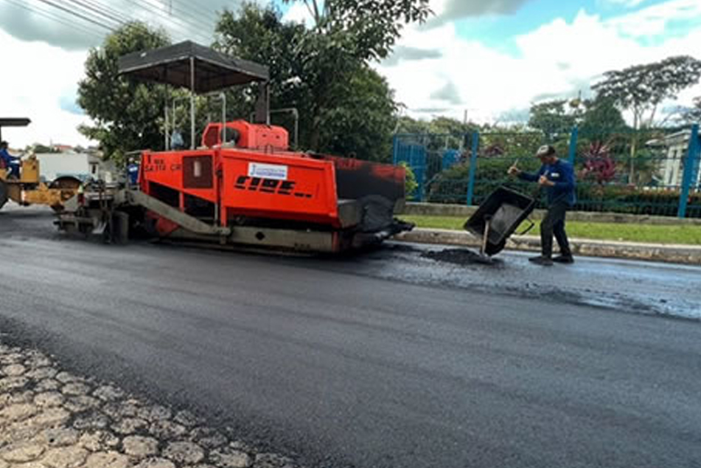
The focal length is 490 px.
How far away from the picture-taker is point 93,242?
7.82 m

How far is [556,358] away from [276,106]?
10.7 meters

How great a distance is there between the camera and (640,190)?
11466mm

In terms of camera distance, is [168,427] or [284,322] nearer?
[168,427]

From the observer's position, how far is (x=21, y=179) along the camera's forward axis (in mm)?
12173

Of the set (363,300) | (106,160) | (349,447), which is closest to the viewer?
(349,447)

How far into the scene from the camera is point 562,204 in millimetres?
6717

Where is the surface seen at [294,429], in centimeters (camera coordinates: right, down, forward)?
(-27, 94, 234)

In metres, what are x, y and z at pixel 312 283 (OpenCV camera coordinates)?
(-0.40, 0.52, 5.20)

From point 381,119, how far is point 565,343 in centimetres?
987

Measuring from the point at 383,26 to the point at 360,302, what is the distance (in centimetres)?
899

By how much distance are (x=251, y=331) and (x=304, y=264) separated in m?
2.53

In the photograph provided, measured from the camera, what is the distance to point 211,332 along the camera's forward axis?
11.9 feet

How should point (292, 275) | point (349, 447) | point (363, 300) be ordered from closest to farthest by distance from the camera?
point (349, 447)
point (363, 300)
point (292, 275)

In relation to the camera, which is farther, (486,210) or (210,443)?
(486,210)

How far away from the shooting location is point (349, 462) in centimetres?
209

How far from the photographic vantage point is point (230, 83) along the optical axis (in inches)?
336

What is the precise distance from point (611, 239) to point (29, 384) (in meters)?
8.29

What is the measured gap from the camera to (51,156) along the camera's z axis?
4442 cm

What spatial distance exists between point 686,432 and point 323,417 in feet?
5.85

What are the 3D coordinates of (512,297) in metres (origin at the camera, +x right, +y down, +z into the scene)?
(1.59, 0.62, 4.77)

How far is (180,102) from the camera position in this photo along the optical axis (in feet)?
42.5

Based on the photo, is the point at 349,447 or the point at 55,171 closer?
the point at 349,447
